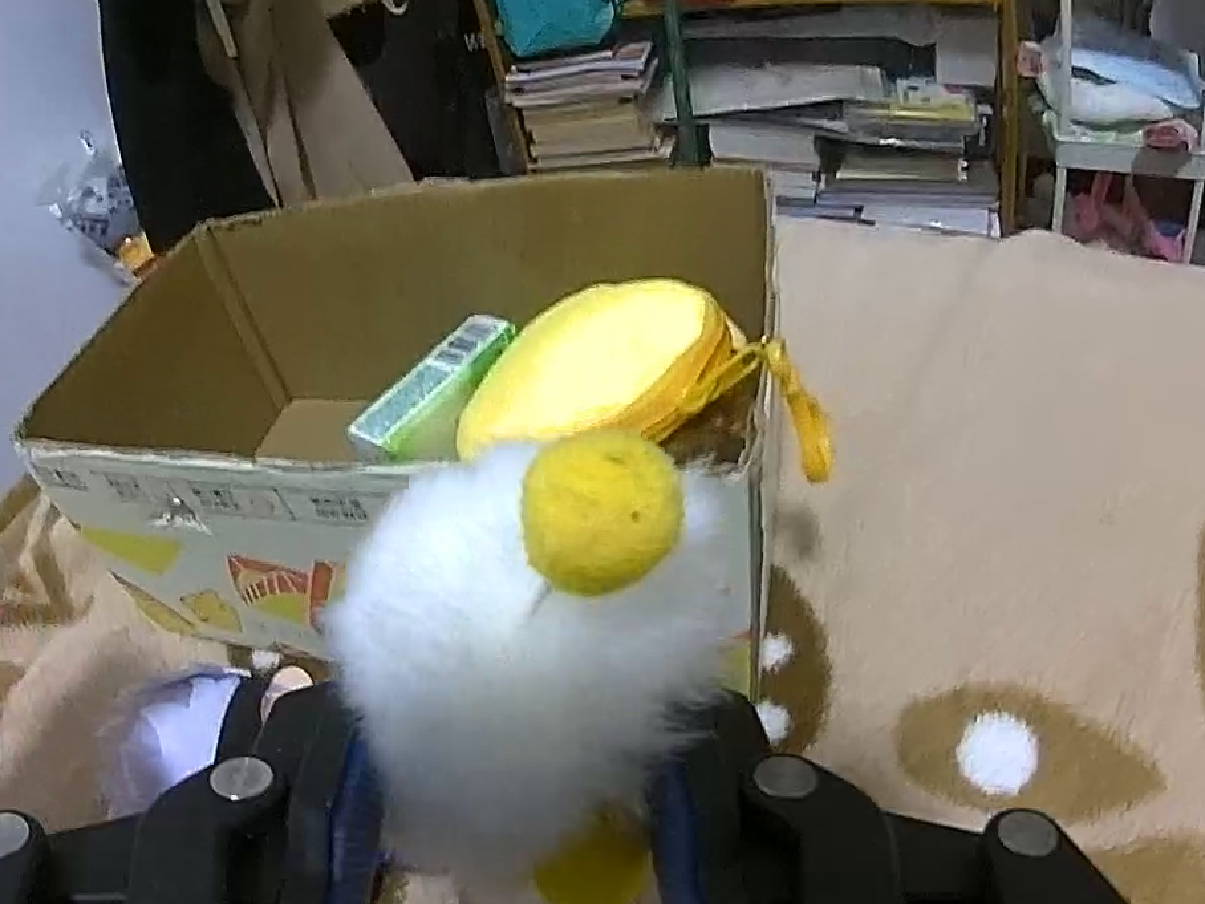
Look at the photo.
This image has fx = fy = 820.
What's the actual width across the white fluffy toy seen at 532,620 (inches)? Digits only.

1.6

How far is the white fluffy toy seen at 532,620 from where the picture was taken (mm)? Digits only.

81

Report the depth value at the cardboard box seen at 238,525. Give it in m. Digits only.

0.228

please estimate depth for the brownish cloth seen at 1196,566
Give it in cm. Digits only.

21.5

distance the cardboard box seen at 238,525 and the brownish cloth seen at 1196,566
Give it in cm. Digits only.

32.8

